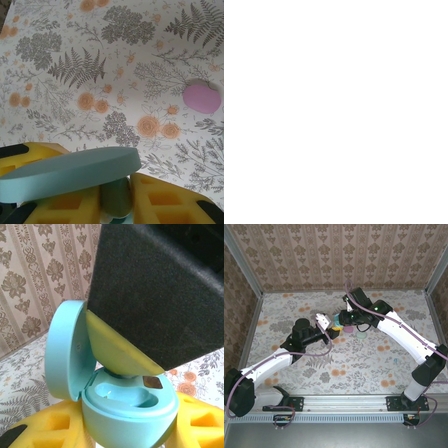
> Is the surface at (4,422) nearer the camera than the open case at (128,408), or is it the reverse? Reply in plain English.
Looking at the surface at (4,422) and the open case at (128,408), the camera sits closer to the open case at (128,408).
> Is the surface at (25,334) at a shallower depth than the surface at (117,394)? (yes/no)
no
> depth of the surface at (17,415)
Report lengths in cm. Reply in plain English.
The surface at (17,415) is at a depth of 36.8 centimetres.
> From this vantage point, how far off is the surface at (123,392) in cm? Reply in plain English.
Seen from the camera, the surface at (123,392) lies at a depth of 7.7 centimetres.
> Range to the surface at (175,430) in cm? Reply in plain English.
Along the camera's viewing axis, the surface at (175,430) is 5.9 centimetres out.
